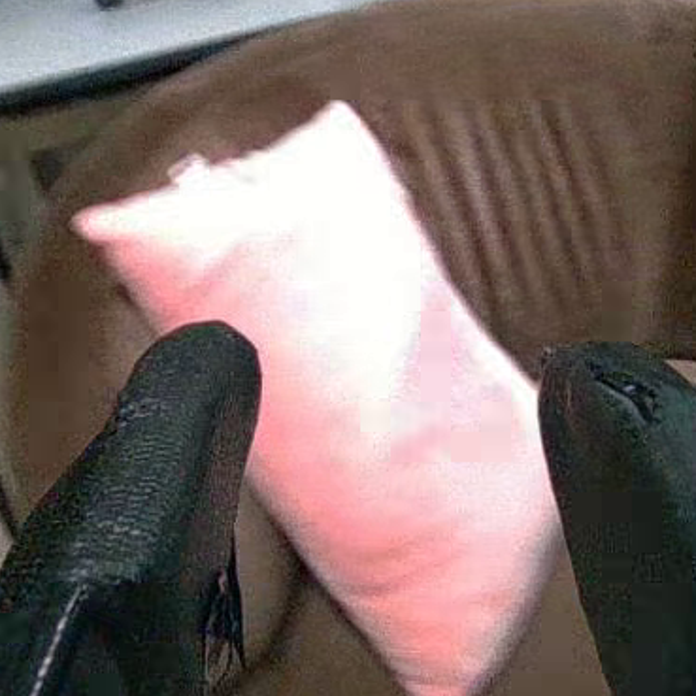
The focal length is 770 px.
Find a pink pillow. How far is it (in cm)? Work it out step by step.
Location: (398, 466)
Edge pixels: (214, 168), (522, 614)
Apparent size = sqrt((522 - 214)^2 + (614 - 168)^2) = 542 px
Actual size ≈ 36.3 cm
Distance = focal length * actual size / apparent size = 770 * 36.3 / 542 = 51.6 cm
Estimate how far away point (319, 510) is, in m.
0.493
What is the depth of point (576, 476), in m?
0.088
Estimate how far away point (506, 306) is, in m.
0.737
